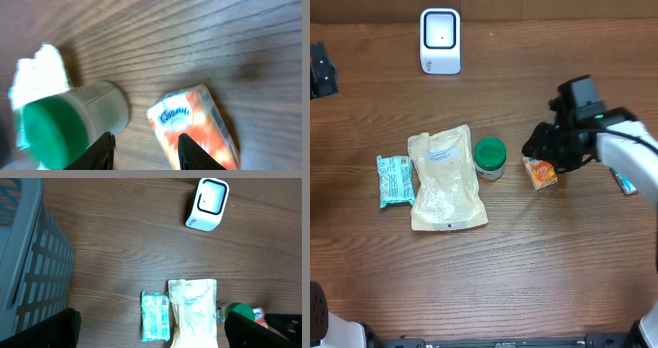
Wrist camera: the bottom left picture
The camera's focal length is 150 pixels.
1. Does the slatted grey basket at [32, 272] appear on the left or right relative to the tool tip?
left
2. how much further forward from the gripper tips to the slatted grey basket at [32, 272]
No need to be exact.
3 inches
